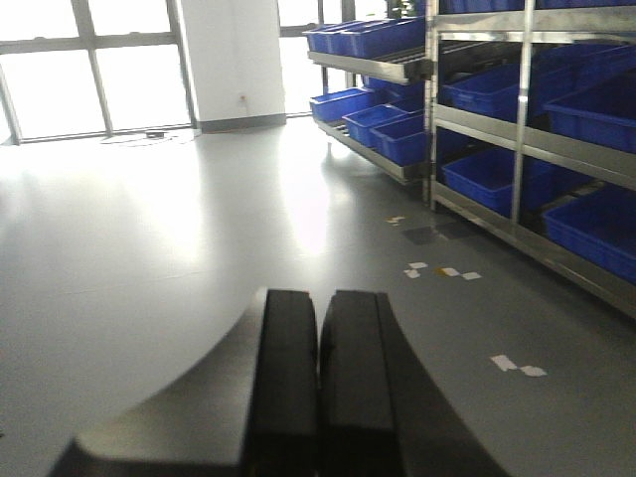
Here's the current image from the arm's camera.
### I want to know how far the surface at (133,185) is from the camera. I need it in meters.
3.251 meters

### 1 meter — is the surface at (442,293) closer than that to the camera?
No

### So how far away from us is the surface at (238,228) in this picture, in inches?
97.8 inches

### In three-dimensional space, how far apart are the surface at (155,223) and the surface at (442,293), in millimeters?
1558 millimeters

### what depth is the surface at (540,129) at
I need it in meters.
1.755 meters

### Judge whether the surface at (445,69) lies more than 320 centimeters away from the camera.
No

